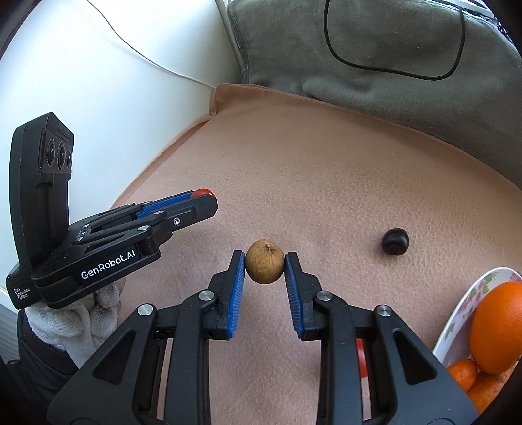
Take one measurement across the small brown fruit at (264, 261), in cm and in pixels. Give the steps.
True size ~ 2.6 cm
Edges: (264, 239), (264, 284)
Size in the image = 284 - 239 = 45 px
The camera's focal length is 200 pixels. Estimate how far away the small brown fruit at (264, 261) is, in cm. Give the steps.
Depth = focal length * true size / size in the image = 200 * 2.6 / 45 = 11.6 cm
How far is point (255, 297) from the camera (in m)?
0.150
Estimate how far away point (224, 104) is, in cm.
32.2
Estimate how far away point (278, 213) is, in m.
0.191
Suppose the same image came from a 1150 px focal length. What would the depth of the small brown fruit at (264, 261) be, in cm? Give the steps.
Depth = focal length * true size / size in the image = 1150 * 2.6 / 45 = 66.4 cm
